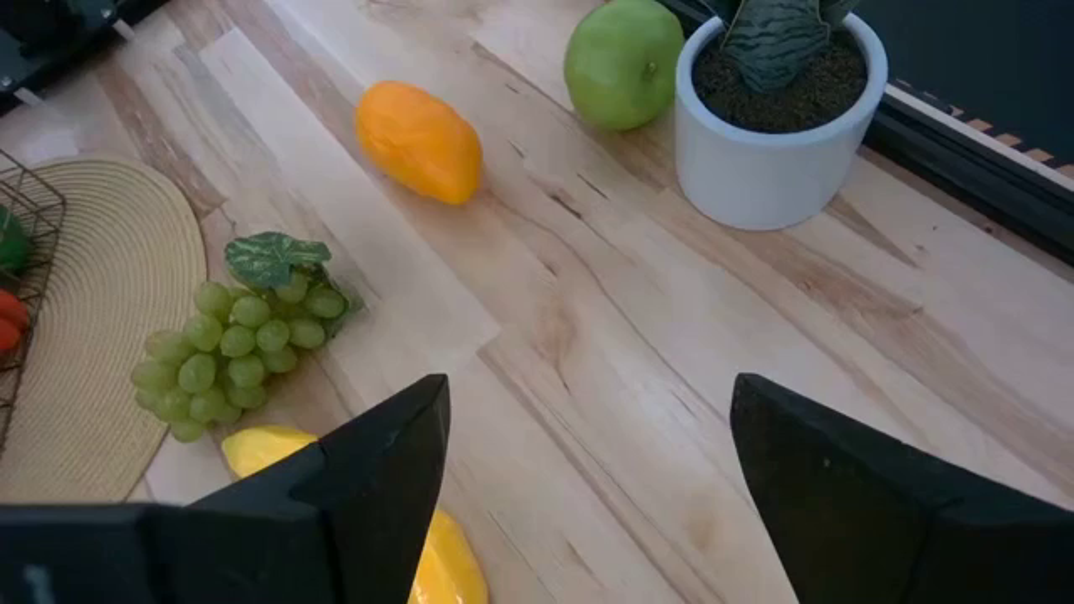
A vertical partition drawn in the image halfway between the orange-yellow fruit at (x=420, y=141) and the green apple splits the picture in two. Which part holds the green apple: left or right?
right
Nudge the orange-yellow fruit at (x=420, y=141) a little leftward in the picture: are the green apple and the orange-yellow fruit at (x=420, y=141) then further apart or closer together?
further apart
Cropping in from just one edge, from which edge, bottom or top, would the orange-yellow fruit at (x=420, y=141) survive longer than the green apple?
top
